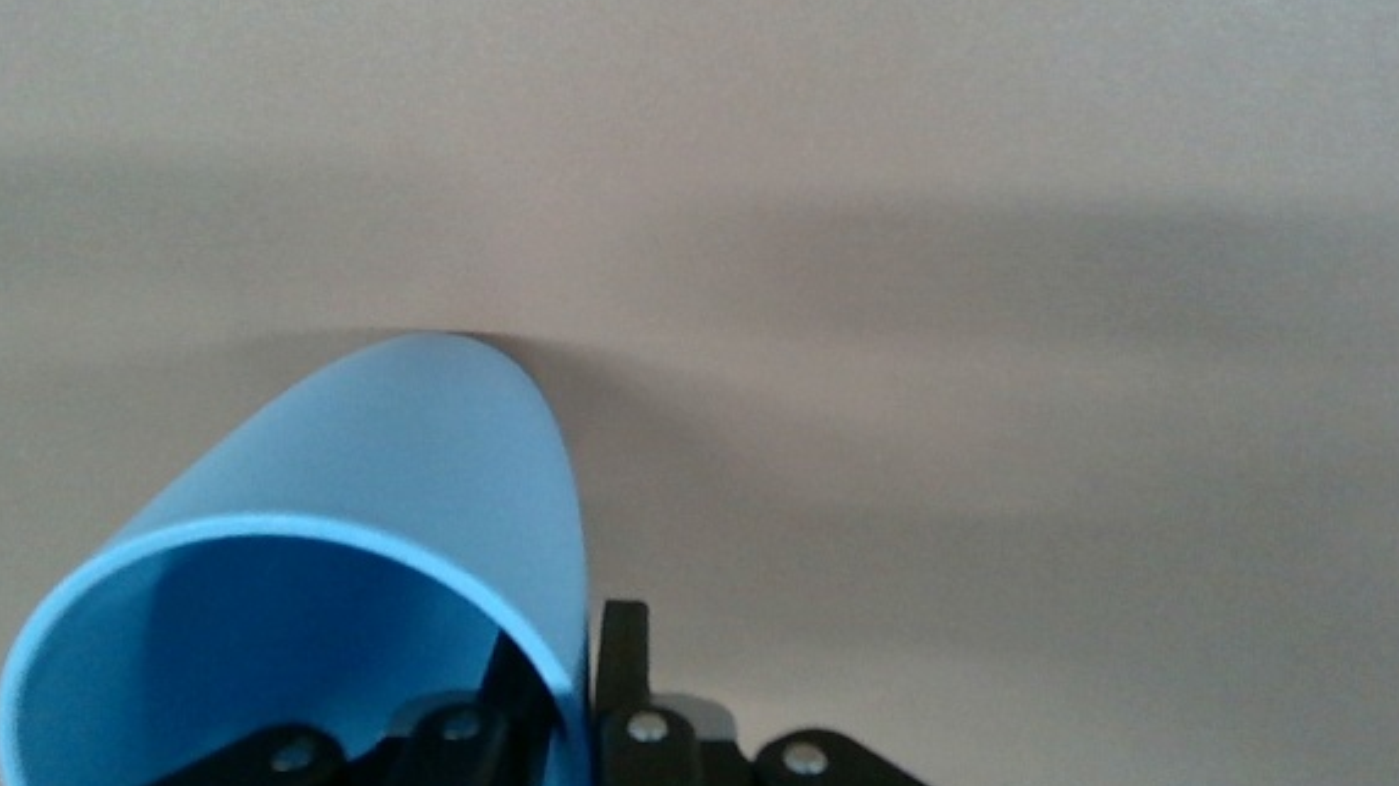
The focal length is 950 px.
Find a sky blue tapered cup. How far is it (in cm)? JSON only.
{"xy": [333, 569], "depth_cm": 19.5}
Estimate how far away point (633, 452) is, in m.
0.223
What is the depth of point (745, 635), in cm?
23.5
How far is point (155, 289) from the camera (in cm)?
21.7
